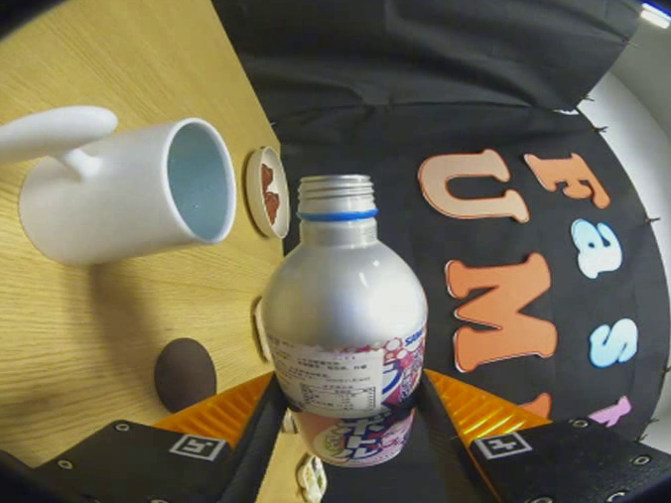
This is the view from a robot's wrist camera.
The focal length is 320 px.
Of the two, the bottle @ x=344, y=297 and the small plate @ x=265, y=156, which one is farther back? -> The small plate.
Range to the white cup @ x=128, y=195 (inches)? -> 4.3in.
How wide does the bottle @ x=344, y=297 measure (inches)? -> 2.3in.
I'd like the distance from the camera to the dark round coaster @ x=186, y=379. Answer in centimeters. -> 29.3cm.
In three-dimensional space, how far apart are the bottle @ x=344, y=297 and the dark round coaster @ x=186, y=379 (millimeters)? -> 284mm.
